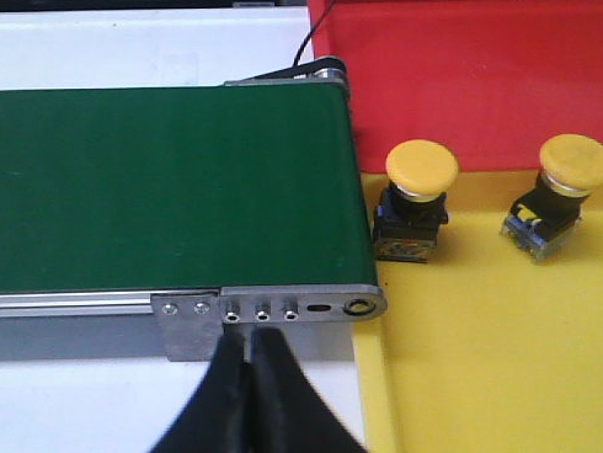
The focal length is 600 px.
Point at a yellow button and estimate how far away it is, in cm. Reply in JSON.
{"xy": [419, 165], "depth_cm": 32.5}
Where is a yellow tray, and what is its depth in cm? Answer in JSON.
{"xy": [501, 366], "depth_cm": 33.3}
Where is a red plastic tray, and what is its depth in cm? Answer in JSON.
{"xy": [481, 54], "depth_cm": 50.6}
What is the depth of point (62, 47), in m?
0.53
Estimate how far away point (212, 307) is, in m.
0.29
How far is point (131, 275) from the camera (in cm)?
29.7
